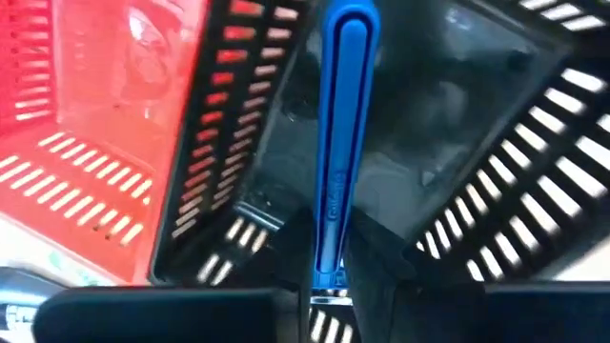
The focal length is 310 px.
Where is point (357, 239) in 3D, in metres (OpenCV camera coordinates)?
(0.016, 0.020, 0.089)

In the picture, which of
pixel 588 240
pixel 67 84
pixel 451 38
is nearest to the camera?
pixel 588 240

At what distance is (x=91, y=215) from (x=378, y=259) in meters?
0.134

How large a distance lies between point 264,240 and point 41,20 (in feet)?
0.474

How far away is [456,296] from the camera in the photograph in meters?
0.045

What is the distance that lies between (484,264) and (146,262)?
4.81 inches

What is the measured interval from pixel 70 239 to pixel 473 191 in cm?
16.9

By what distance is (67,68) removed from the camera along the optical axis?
6.12 inches

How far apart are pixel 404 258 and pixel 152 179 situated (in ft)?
0.473

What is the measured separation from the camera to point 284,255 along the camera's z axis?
7.1 cm

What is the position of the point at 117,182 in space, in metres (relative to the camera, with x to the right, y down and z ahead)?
(-0.096, 0.006, 0.160)

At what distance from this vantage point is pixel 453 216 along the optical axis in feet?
0.420

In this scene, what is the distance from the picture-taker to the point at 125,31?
0.139 m

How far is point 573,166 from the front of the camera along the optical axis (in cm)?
8.8

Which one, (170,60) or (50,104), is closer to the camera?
(170,60)

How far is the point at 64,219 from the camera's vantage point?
0.136 metres

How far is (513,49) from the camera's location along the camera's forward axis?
0.103 m

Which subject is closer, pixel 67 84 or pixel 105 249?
pixel 105 249

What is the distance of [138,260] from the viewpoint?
0.122m

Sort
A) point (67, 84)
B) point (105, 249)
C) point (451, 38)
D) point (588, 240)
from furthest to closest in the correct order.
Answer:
point (67, 84), point (105, 249), point (451, 38), point (588, 240)

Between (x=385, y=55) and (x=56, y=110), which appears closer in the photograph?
(x=385, y=55)

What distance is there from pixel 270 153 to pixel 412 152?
6.4cm

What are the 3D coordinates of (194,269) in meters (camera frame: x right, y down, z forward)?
(-0.047, 0.043, 0.134)
